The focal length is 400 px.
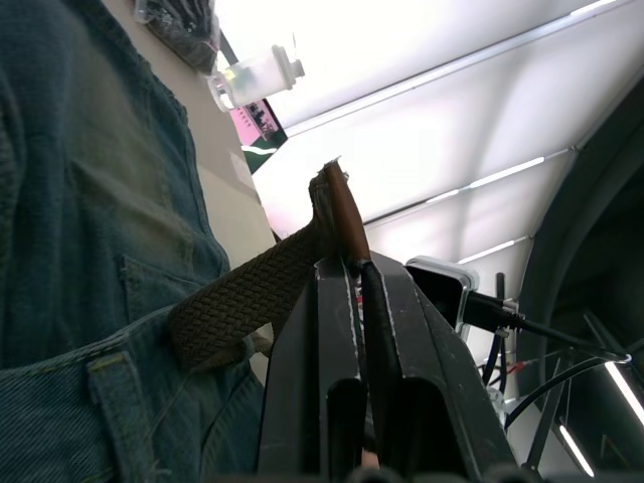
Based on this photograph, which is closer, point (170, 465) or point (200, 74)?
point (170, 465)

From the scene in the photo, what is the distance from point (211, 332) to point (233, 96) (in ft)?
1.92

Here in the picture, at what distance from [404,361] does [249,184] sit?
659mm

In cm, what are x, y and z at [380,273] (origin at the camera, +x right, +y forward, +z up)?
(1.2, 8.3, -0.7)

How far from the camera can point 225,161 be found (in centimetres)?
58.5

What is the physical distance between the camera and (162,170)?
0.33 m

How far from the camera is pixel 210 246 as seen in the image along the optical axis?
365mm

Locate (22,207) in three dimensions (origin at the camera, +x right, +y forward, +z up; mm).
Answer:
(-117, 153, 13)

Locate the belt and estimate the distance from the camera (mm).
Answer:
(240,302), 168 mm

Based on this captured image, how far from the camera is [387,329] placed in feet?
0.22

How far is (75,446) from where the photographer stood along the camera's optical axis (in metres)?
0.12

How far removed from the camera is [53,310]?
0.14m

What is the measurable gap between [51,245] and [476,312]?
0.23m

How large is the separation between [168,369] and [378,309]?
0.15 meters

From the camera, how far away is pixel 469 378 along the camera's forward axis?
0.06m

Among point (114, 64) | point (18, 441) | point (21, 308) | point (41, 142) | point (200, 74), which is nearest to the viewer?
point (18, 441)

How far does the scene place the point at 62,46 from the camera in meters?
0.23

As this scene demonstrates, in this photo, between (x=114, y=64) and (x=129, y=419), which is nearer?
(x=129, y=419)
